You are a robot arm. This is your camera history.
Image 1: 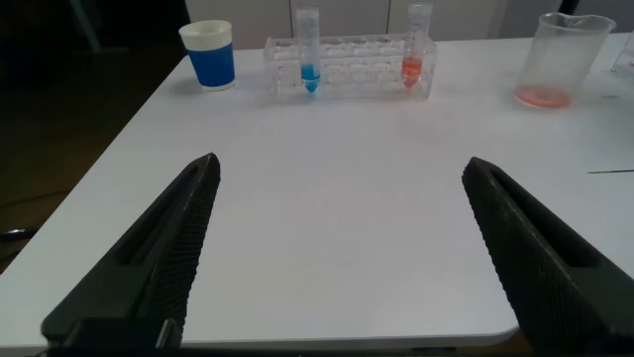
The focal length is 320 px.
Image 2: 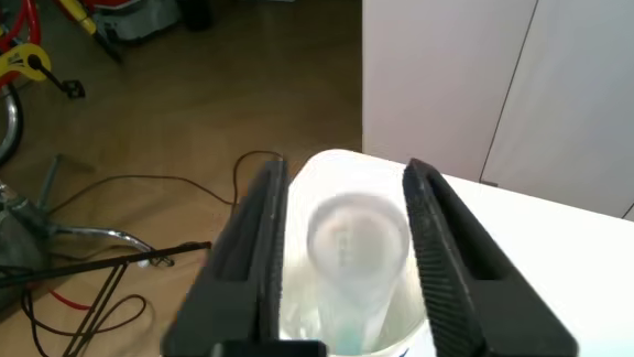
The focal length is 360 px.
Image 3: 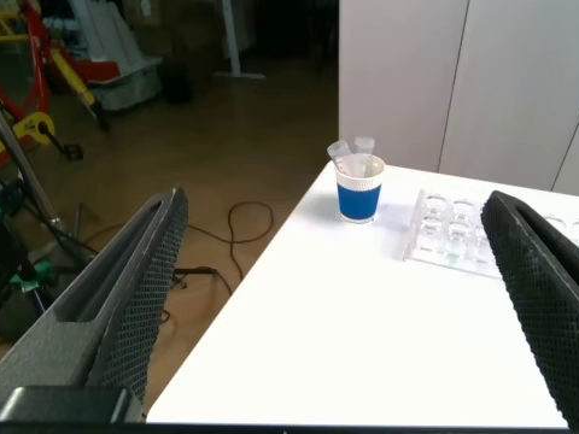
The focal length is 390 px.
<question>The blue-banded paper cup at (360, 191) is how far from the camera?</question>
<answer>22.8 inches</answer>
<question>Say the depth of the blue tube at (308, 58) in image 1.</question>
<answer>17.5 inches</answer>
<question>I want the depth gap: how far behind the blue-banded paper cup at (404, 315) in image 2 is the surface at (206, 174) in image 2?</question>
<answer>53.4 inches</answer>
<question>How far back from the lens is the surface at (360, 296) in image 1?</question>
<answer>9.4 inches</answer>
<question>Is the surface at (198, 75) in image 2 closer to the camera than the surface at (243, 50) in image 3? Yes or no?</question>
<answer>Yes</answer>
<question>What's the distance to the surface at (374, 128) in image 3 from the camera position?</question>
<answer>53.4 inches</answer>
